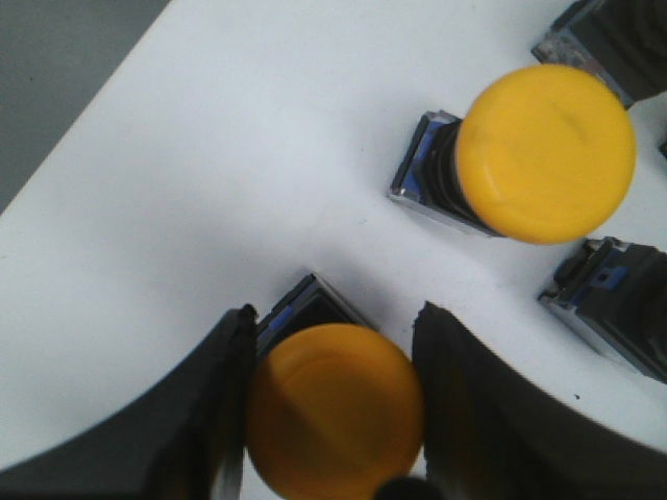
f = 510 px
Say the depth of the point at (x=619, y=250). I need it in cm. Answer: The estimated depth of the point at (x=619, y=250) from the camera is 16.4 cm.
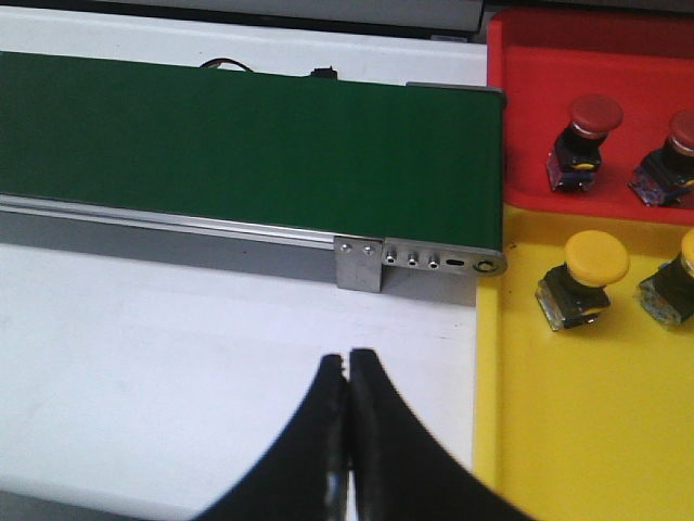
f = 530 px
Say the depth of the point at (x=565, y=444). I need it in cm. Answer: The estimated depth of the point at (x=565, y=444) from the camera is 33.9 cm.
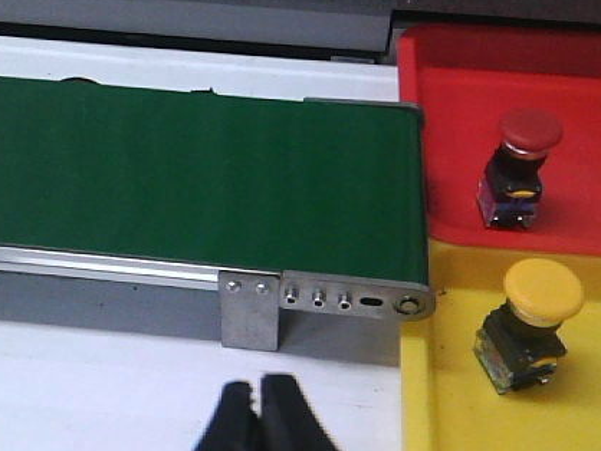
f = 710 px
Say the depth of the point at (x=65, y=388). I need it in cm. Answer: The estimated depth of the point at (x=65, y=388) from the camera is 39.2 cm.
